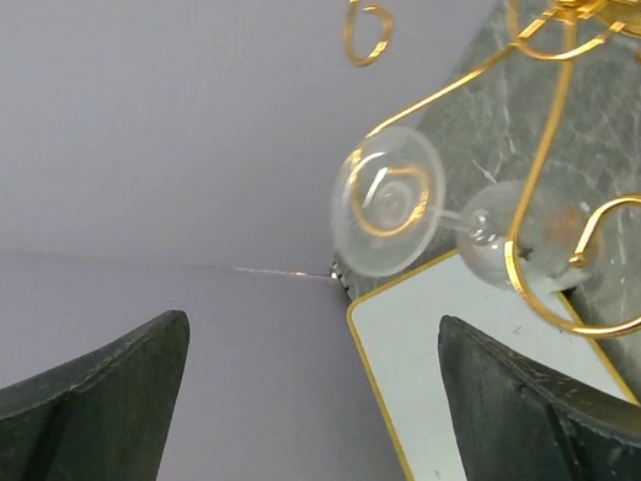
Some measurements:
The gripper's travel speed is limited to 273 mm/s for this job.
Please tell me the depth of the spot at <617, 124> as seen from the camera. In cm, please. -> It's 47.2 cm away.
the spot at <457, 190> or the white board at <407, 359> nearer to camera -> The closer one is the white board at <407, 359>.
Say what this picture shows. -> A dark two-fingered gripper faces a clear stemmed glass beside a curled gold metal frame.
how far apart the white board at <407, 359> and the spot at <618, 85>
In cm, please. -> Roughly 34.2 cm.
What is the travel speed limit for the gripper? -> The gripper's travel speed limit is 273 mm/s.
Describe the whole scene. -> A clear stemmed glass and a gold metal frame with curled ends are in front of a grey marbled surface and a white panel with a gold edge. Plain grey surfaces fill the left side. Two dark gripper fingers reach in from the bottom of the view.
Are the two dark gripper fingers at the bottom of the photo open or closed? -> Open
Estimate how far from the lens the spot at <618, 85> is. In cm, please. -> Close to 47.6 cm.
